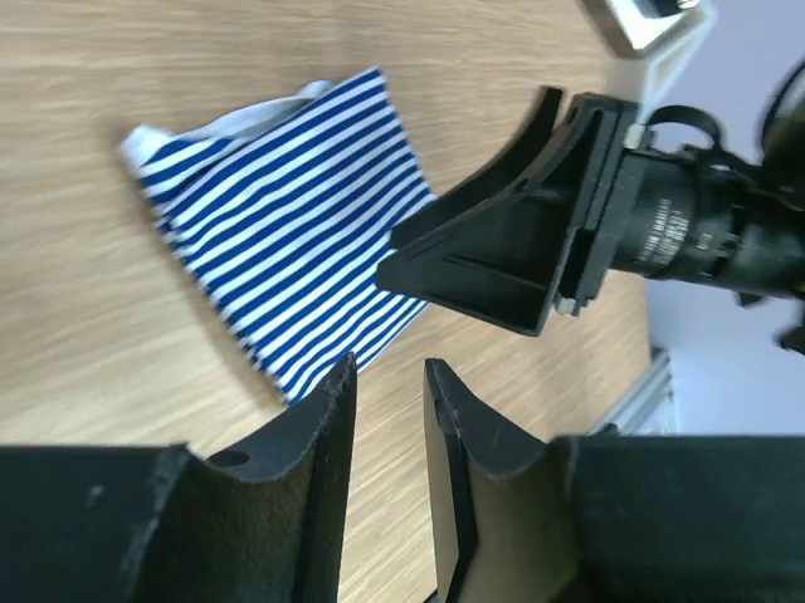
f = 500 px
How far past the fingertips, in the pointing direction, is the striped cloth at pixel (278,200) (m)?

Still 0.14 metres.

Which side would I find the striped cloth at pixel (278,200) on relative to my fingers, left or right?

Left.

